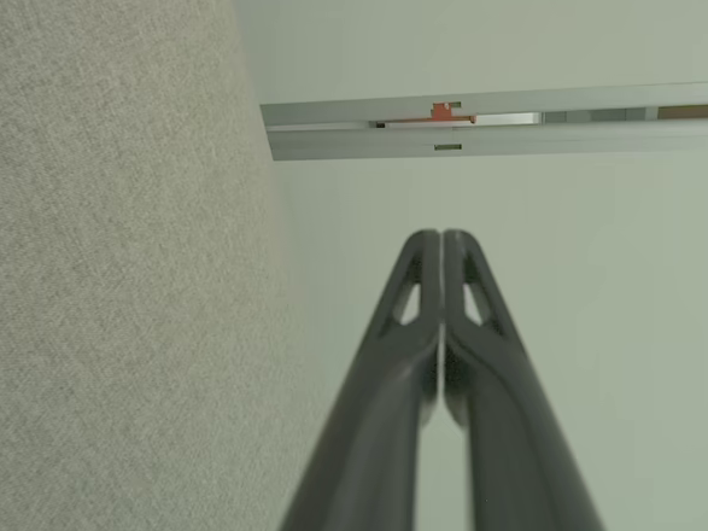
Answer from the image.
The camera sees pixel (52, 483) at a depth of 8.4 in.
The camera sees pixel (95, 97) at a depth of 9.0 in.
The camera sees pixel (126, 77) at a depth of 9.7 in.
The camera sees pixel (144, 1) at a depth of 10.2 in.
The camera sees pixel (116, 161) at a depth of 9.5 in.
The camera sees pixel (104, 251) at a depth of 9.2 in.
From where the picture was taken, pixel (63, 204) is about 8.4 in away.
